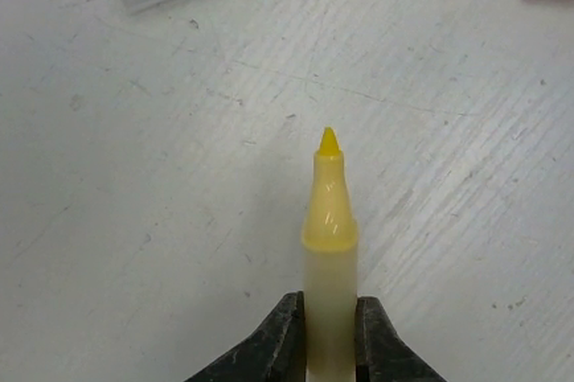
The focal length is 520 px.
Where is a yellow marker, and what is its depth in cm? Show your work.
Location: (328, 235)
Edge pixels: (304, 296), (356, 296)
Size in pixels = 356 - 304 = 52 px
True size ≈ 1.3 cm
Depth = focal length · true size / size in pixels = 520 · 1.3 / 52 = 13.0 cm
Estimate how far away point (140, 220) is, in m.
0.16
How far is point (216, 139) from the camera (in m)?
0.16
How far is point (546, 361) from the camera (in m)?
0.18
